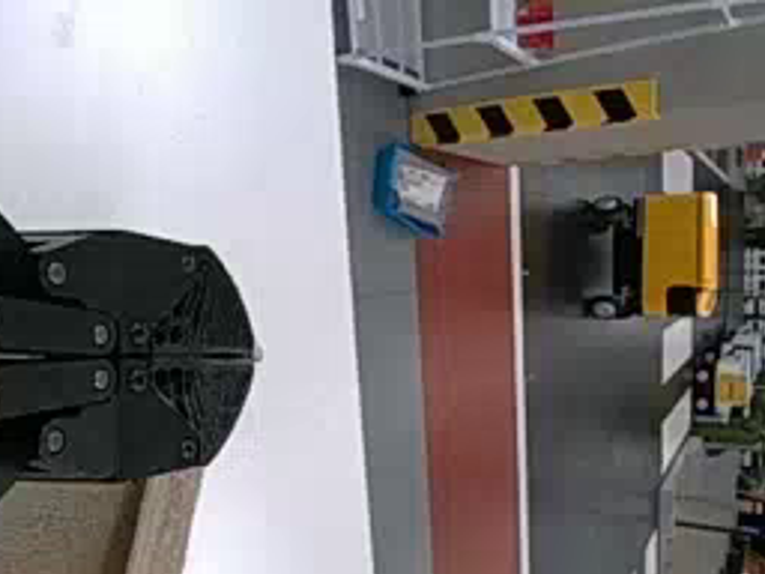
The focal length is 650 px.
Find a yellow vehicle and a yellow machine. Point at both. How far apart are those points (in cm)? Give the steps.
Yellow vehicle: at (655, 276), depth: about 380.5 cm
Yellow machine: at (676, 216), depth: about 375.6 cm
Offset across the image: about 35.9 cm
Depth offset = 380.5 - 375.6 = 4.9 cm
Total distance = sqrt(offset across the image^2 + depth offset^2) = sqrt(35.9^2 + 4.9^2) = 36.2 cm
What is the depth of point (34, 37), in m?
0.35
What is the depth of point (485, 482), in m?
2.82
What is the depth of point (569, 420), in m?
3.86
